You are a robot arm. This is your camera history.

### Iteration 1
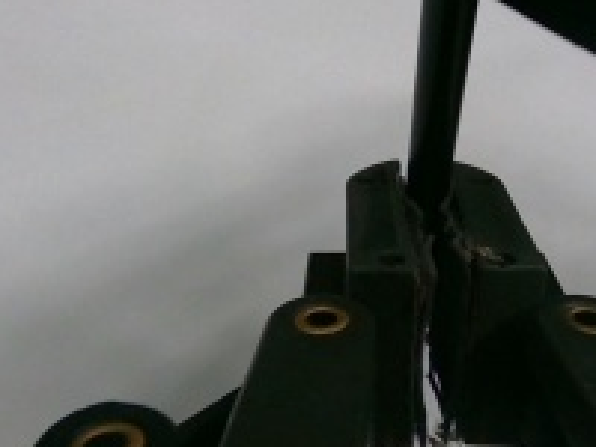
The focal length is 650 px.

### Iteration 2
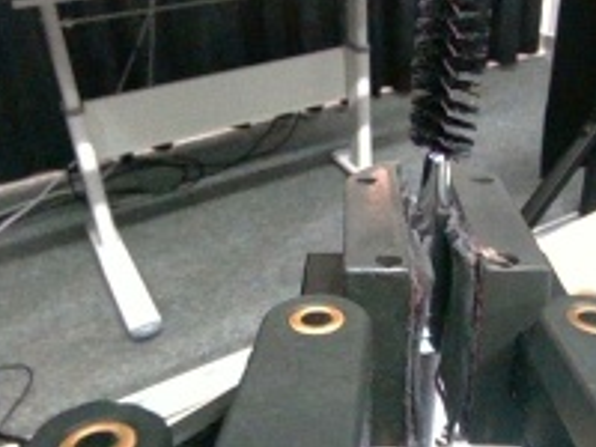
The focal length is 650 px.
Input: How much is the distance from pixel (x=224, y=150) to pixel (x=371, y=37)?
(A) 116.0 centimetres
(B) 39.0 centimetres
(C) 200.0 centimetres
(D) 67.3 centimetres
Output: D
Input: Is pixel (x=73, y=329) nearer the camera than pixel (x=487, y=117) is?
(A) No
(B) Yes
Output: B
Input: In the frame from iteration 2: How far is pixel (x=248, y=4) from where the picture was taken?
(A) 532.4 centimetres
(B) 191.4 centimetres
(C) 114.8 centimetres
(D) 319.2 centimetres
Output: B
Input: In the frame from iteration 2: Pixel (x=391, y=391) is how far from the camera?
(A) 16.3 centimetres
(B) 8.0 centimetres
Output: B
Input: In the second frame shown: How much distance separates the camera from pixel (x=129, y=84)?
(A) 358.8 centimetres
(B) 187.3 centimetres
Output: B
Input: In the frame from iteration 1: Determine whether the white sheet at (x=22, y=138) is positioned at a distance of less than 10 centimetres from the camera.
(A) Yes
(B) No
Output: B
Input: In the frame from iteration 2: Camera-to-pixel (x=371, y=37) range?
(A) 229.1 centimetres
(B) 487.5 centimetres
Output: A
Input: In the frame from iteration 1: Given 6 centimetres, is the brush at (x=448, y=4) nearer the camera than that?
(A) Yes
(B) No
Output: B
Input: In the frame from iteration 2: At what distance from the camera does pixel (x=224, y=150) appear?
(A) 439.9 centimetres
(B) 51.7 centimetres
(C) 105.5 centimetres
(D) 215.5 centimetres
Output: D
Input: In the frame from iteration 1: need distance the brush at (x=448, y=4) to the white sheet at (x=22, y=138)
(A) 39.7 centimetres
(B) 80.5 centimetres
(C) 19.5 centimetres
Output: C
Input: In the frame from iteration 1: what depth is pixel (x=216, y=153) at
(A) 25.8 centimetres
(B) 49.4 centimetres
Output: A
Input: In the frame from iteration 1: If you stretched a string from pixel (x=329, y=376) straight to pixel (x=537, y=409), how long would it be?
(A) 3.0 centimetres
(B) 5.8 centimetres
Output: A
